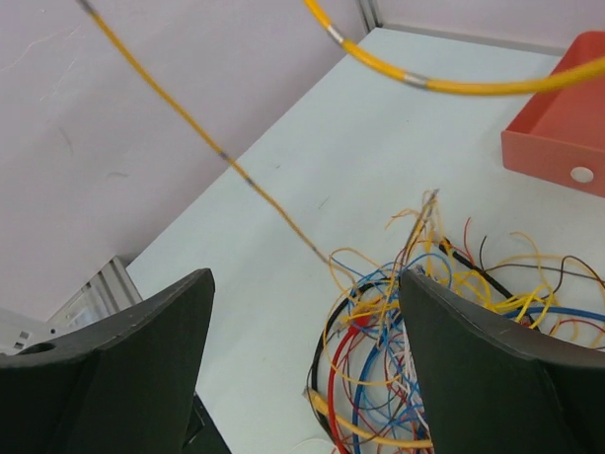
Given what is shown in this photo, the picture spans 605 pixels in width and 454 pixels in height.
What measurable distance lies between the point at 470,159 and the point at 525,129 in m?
0.074

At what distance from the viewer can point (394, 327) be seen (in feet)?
1.417

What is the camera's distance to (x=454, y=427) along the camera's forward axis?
0.303ft

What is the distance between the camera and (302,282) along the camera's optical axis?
530 millimetres

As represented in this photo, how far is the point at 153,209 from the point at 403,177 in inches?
18.72

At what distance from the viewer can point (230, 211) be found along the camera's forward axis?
678 millimetres

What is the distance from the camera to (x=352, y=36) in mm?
839

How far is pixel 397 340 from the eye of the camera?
16.65 inches

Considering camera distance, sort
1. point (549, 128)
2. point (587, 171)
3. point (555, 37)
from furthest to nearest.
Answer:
point (555, 37), point (549, 128), point (587, 171)

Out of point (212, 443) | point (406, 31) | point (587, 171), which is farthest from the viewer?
point (406, 31)

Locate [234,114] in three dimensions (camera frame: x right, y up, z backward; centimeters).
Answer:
(-13.3, 21.9, -75.9)

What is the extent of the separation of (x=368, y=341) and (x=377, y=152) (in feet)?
0.997

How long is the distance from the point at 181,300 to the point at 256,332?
1.387 ft

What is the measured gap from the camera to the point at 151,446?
9.1 centimetres

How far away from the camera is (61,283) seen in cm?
70.5

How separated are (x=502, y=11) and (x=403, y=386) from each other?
58.9 centimetres

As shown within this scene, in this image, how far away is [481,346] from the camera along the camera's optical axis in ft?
0.256

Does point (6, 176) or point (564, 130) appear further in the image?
point (6, 176)

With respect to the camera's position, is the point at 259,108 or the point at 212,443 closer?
the point at 212,443

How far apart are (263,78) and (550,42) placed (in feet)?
1.605

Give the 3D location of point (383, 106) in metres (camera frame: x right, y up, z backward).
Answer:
(0.139, 0.207, -0.661)

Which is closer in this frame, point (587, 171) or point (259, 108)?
point (587, 171)

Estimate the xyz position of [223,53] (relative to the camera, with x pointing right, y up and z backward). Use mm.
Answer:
(-141, 310, -694)
